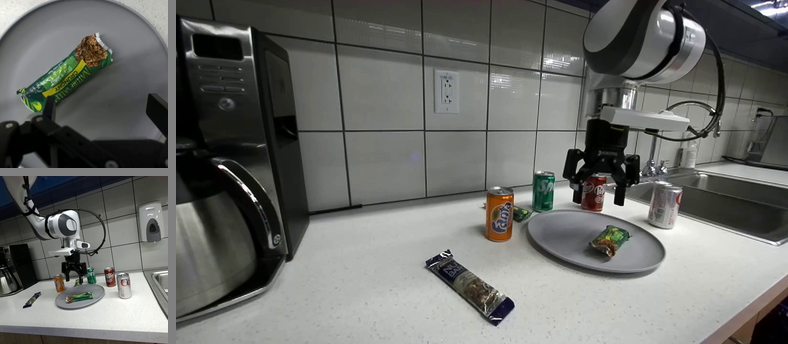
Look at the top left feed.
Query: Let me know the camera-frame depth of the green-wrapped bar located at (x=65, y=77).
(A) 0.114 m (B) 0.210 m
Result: B
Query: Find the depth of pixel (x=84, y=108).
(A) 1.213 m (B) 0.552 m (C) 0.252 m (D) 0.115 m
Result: C
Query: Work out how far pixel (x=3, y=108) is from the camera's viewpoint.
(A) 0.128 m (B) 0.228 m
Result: B
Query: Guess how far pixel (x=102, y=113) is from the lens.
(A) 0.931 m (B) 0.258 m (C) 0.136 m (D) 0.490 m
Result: B
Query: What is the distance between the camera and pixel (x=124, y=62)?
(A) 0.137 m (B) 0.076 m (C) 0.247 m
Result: C
